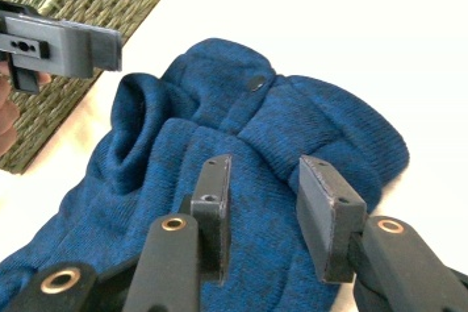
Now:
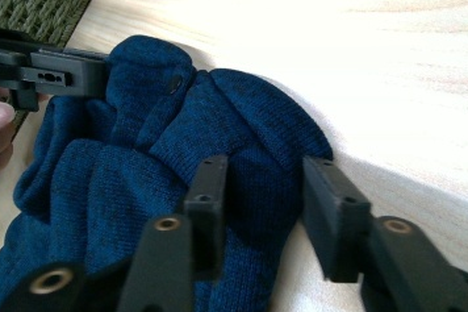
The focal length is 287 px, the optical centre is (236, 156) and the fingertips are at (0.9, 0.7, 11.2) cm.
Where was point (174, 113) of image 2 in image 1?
[257, 107]
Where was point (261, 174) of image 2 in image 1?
[351, 164]
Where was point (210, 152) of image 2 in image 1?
[303, 139]
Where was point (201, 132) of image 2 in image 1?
[292, 123]
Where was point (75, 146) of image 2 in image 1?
[173, 123]
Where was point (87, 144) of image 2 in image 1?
[183, 122]
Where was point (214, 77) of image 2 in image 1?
[293, 81]
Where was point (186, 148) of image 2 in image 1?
[278, 134]
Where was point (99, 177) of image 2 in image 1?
[193, 152]
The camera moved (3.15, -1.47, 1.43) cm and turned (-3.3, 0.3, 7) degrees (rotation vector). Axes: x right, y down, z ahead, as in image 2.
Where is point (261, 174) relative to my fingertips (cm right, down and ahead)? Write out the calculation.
Same point in image 1: (351, 164)
Lens distortion: small
Without the rotation = (351, 164) rotated by (3.3, -0.3, -7) degrees = (349, 134)
Disparity in x = 349 − 261 = 88 px
Pixels from centre = 349 − 236 = 113 px
Depth = (focal length × move right − pixels from centre × move ahead) ÷ disparity = (287 × 3.15 − 113 × 1.43) ÷ 88 = (904.05 − 161.59) ÷ 88 = 742.46 ÷ 88 = 8.4 cm
Right of the camera = (x − centre x) × depth ÷ focal length = (261 − 236) × 8.4 ÷ 287 = 0.7 cm
Down from the camera = (y − centre y) × depth ÷ focal length = (174 − 156) × 8.4 ÷ 287 = 0.5 cm
Offset = (right, down, depth) − fingertips = (0.7, 0.5, 8.4) − (0.9, 0.7, 11.2) = (-0.2, -0.2, -2.8) cm
Would closing now pinch that exact spot? maybe
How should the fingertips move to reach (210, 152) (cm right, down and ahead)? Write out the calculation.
Same point in image 1: (303, 139)
Lens distortion: small
Without the rotation = (303, 139) rotated by (3.3, -0.3, -7) degrees = (298, 114)
Disparity in x = 298 − 210 = 88 px
Pixels from centre = 298 − 236 = 62 px
Depth = (focal length × move right − pixels from centre × move ahead) ÷ disparity = (287 × 3.15 − 62 × 1.43) ÷ 88 = (904.05 − 88.66) ÷ 88 = 815.39 ÷ 88 = 9.3 cm
Right of the camera = (x − centre x) × depth ÷ focal length = (210 − 236) × 9.3 ÷ 287 = -0.8 cm
Down from the camera = (y − centre y) × depth ÷ focal length = (152 − 156) × 9.3 ÷ 287 = -0.1 cm
Offset = (right, down, depth) − fingertips = (-0.8, -0.1, 9.3) − (0.9, 0.7, 11.2) = (-1.7, -0.8, -1.9) cm
Would closing now pinch that exact spot? maybe
